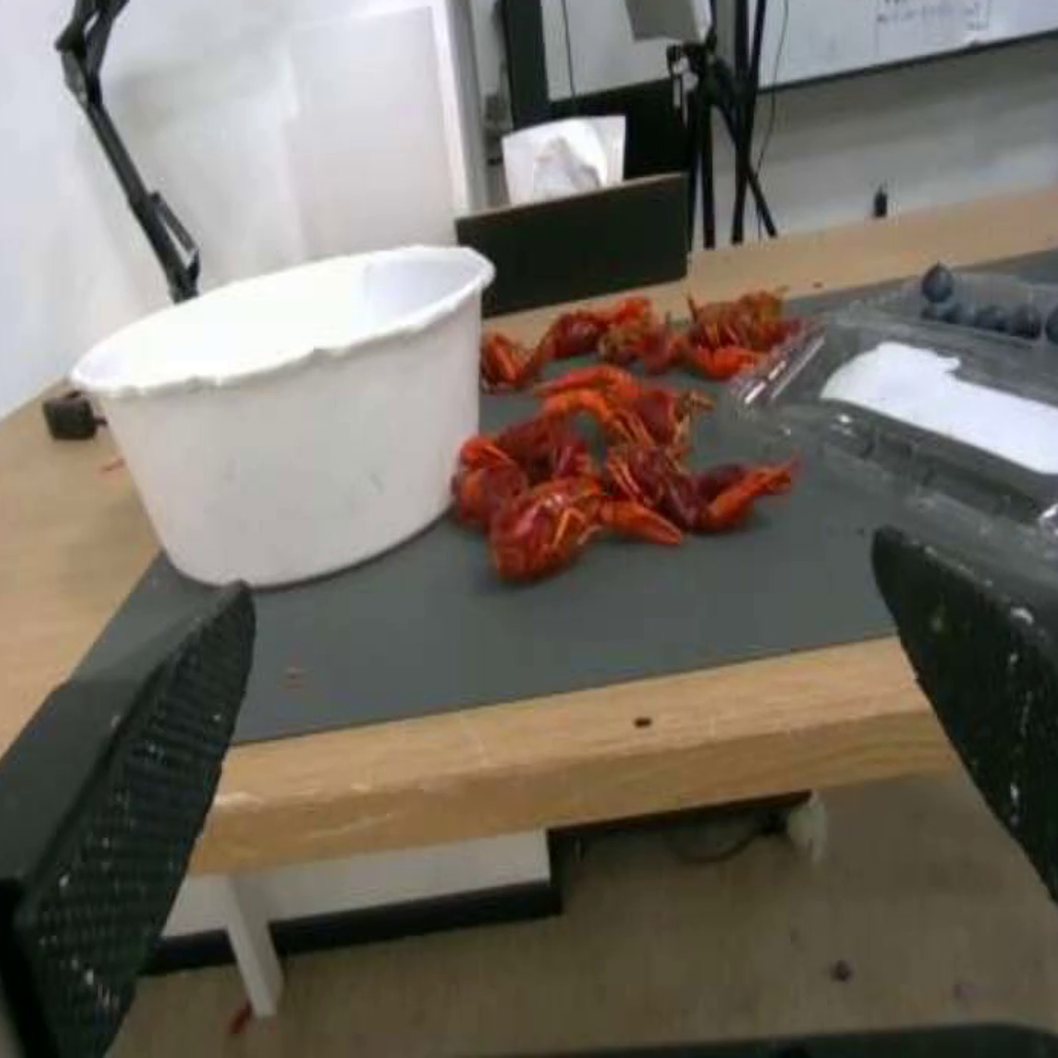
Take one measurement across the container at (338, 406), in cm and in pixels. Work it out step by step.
Real span ≈ 18.0 cm
Edge pixels: (135, 483), (477, 354)
Apparent span = √((477 − 135)² + (483 − 354)²) = 366 px
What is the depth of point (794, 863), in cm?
117.4
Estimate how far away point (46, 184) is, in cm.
82.3
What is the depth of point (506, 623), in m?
0.318
